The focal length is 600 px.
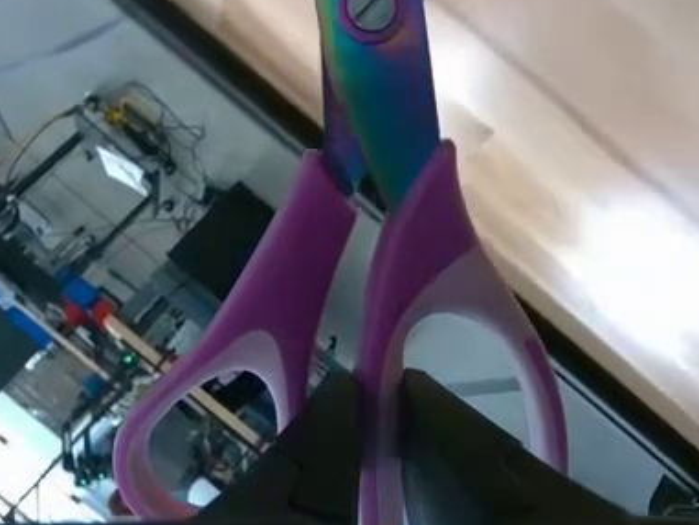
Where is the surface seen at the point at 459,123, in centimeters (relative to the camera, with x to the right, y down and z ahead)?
(5.7, -7.1, 31.4)

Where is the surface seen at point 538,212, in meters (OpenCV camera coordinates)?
(0.102, -0.027, 0.329)

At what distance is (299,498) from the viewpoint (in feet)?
0.199

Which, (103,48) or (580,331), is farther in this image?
(103,48)

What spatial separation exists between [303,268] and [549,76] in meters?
0.204

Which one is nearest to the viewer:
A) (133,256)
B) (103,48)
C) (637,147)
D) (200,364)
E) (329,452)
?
(329,452)

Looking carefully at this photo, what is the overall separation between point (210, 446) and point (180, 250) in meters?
0.995

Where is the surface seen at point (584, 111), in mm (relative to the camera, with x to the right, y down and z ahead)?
(101, -65, 263)

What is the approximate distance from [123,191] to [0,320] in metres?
1.083

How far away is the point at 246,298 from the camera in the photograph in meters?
0.098

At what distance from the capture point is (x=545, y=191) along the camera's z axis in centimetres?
31.4

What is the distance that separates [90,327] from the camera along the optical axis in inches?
124.58

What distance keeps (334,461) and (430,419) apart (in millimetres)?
19

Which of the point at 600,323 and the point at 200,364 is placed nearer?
the point at 200,364

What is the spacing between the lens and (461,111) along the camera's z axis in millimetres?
307

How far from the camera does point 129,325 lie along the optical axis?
9.178 ft

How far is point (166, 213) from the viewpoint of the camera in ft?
11.449

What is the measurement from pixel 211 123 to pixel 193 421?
1.447 meters

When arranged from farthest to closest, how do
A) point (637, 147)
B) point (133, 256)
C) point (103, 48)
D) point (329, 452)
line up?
1. point (133, 256)
2. point (103, 48)
3. point (637, 147)
4. point (329, 452)

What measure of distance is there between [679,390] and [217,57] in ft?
1.163

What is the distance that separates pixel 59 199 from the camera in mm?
3753

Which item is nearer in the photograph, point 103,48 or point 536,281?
point 536,281

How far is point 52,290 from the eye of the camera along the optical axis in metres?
2.793
